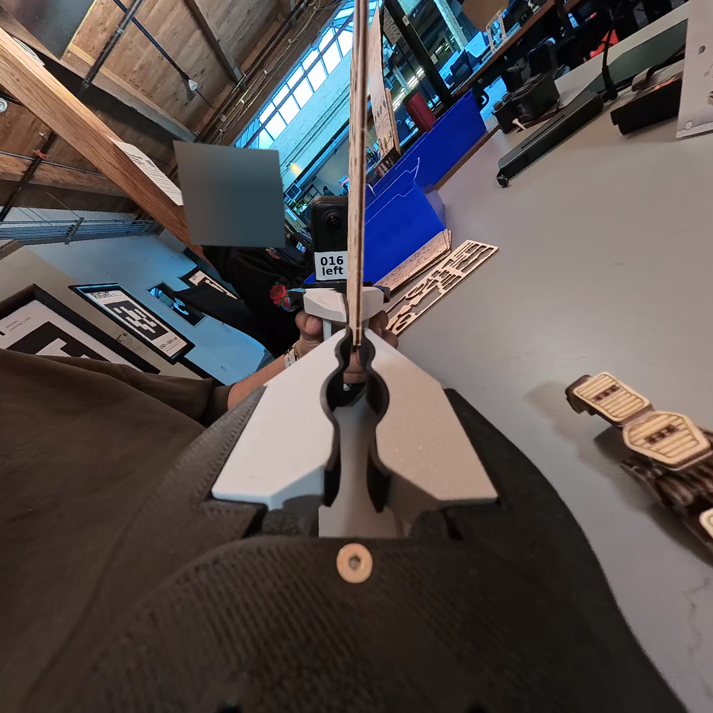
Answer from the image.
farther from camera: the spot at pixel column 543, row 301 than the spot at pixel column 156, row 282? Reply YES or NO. NO
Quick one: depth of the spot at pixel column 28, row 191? 137 inches
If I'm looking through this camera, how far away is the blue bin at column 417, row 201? 19 inches
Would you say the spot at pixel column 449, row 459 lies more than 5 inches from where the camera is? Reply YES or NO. NO
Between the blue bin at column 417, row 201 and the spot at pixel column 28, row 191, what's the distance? 205 inches
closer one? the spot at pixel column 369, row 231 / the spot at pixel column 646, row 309 The spot at pixel column 646, row 309
